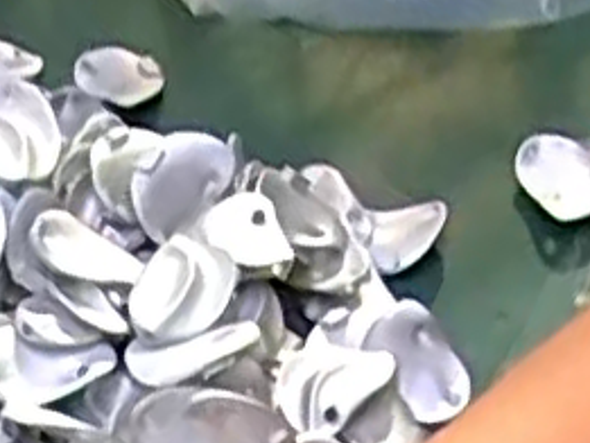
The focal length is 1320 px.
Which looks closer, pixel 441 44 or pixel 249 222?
pixel 249 222

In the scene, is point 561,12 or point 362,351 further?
point 561,12

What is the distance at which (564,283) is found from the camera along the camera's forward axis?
405mm

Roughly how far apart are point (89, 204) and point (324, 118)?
0.12 metres

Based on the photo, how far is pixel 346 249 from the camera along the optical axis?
1.308 ft

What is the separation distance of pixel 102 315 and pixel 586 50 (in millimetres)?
233

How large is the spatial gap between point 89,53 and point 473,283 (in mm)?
164

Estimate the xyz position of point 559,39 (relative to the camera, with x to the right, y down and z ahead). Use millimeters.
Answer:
(96, -66, 483)

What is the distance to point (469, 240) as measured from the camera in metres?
0.42

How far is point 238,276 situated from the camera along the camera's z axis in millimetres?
348

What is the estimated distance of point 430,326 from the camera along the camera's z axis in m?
0.37

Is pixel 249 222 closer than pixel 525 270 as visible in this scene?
Yes

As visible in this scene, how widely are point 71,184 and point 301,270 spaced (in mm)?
74

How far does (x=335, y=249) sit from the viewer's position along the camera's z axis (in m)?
0.40

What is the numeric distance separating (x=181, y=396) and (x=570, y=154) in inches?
6.68

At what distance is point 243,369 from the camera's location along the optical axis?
0.34 m

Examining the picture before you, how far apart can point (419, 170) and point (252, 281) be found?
10.0 centimetres

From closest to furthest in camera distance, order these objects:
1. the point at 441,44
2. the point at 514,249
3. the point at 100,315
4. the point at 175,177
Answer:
1. the point at 100,315
2. the point at 175,177
3. the point at 514,249
4. the point at 441,44

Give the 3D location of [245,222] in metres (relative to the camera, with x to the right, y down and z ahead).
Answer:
(-0.014, 0.000, 0.373)

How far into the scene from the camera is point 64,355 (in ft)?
1.11

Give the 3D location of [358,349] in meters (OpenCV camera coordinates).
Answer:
(0.018, 0.037, 0.376)

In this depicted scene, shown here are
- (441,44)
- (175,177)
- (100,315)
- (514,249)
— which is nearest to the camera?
(100,315)

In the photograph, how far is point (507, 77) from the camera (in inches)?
18.87
